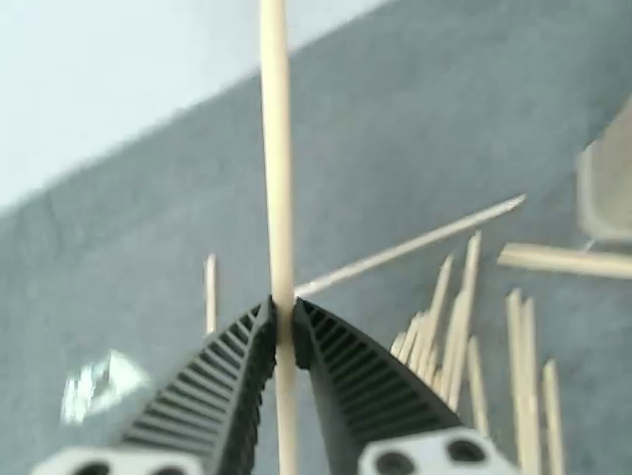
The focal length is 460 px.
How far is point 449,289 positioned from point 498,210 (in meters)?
0.061

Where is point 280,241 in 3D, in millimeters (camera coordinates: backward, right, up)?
(-117, -9, -1)

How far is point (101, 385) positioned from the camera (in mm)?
292

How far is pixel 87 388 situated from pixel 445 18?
1.137ft

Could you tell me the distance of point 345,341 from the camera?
0.358 feet

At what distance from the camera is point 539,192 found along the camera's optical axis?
300mm

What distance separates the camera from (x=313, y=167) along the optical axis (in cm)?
30.9

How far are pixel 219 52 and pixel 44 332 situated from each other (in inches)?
8.87

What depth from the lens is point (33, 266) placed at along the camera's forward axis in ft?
1.006

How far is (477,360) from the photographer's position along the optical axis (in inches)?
11.26

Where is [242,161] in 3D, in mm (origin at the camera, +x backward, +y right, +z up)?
(-312, -51, 52)

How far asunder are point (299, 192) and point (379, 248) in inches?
2.57

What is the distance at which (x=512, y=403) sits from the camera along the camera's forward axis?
281 mm

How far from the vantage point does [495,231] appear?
29.8 centimetres

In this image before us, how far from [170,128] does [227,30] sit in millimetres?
83

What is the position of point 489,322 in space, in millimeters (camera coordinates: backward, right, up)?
(-289, 108, -53)

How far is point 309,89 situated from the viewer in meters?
0.318

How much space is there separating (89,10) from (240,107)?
134 mm
